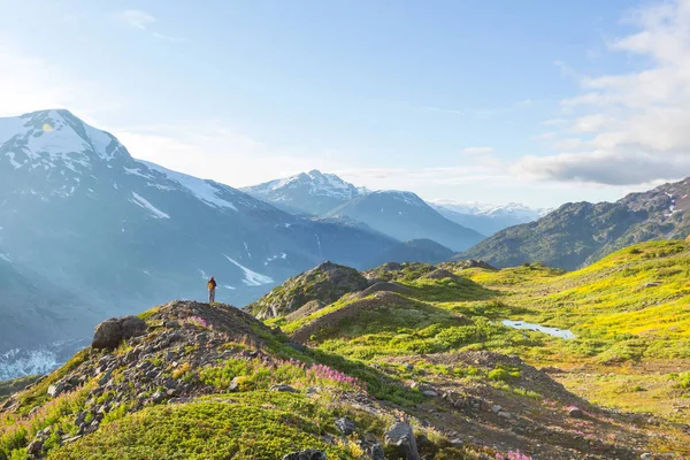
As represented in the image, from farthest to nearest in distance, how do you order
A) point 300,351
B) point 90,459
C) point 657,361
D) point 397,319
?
point 397,319, point 657,361, point 300,351, point 90,459

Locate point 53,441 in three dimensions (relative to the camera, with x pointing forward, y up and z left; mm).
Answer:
(11195, -5389, 7445)

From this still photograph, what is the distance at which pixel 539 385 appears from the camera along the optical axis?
24078mm

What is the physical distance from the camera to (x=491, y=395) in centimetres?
2048

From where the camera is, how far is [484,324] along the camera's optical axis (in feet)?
155

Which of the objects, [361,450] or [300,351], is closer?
[361,450]

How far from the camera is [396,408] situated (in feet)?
50.6

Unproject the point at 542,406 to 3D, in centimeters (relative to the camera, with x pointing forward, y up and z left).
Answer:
(2042, -822, -919)

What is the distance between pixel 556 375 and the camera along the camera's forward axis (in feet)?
108

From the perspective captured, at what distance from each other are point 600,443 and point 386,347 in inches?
986

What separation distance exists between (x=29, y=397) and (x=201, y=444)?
45.5 ft

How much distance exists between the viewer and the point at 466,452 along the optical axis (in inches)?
430

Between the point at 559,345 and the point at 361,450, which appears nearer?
the point at 361,450

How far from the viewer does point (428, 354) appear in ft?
114

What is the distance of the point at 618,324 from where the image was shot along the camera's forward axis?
4856cm

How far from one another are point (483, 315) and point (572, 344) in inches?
700

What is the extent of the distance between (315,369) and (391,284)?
60111 millimetres

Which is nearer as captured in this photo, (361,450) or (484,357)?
(361,450)

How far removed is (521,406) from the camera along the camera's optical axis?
19.6m

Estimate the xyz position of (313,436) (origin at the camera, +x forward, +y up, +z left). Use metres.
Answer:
(8.86, -4.17, 0.64)

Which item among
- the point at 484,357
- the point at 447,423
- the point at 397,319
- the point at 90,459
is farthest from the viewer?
the point at 397,319

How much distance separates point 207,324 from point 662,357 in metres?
35.3

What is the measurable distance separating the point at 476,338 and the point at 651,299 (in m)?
29.0
